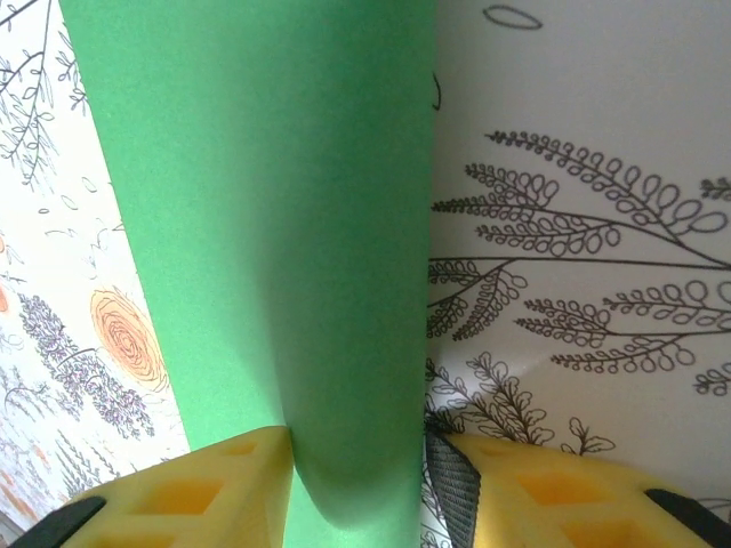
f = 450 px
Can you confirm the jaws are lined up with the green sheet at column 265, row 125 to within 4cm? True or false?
False.
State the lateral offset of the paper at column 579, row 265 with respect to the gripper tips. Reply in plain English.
Centering the tool tip on the paper at column 579, row 265 calls for a sideways translation of 2.8cm right.
